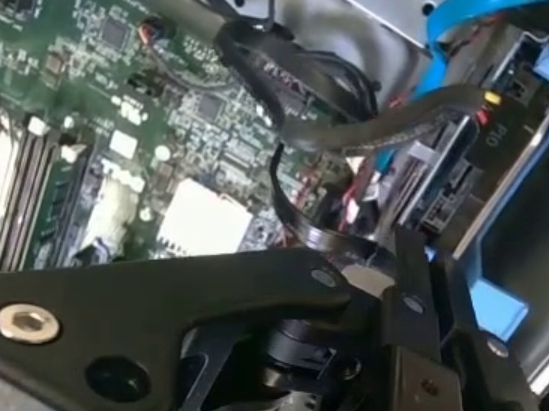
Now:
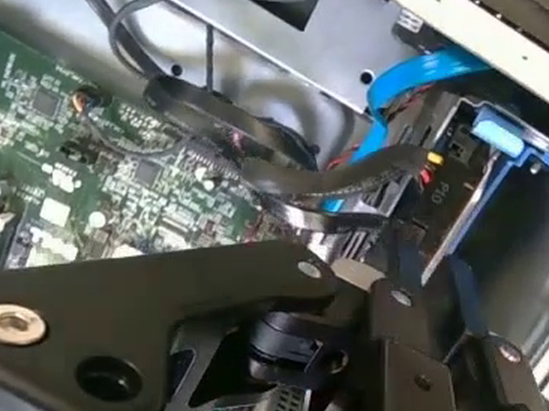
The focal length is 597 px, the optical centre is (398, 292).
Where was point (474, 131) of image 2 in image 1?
[537, 69]
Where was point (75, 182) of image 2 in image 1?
[142, 115]
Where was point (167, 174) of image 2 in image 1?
[229, 109]
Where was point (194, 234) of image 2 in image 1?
[254, 170]
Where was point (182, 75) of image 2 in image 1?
[244, 7]
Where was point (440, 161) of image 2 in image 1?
[498, 101]
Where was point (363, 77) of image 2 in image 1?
[425, 8]
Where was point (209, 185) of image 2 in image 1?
[269, 121]
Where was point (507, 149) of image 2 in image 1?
out of view
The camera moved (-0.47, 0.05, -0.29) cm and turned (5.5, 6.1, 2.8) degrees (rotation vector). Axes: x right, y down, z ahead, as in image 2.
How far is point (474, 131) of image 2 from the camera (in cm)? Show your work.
In image 1: (537, 69)
Lens distortion: small
With the camera's turn undone = (537, 69) rotated by (-5.5, -6.1, -2.8) degrees = (459, 131)
Parallax in x = 459 - 474 = -15 px
Pixels from centre = 459 - 398 = 61 px
Depth = (focal length × move right - pixels from centre × move ahead) / parallax = (597 × (-0.47) - 61 × (-0.29)) / (-15) = (-280.59 - (-17.69)) / (-15) = -262.9 / (-15) = 17.5 cm
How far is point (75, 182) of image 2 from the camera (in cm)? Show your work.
In image 1: (142, 115)
Lens distortion: small
With the camera's turn undone = (142, 115) rotated by (-5.5, -6.1, -2.8) degrees = (63, 183)
Parallax in x = 63 - 75 = -12 px
Pixels from centre = 63 - 398 = -335 px
Depth = (focal length × move right - pixels from centre × move ahead) / parallax = (597 × (-0.47) - (-335) × (-0.29)) / (-12) = (-280.59 - 97.15) / (-12) = -377.74 / (-12) = 31.5 cm
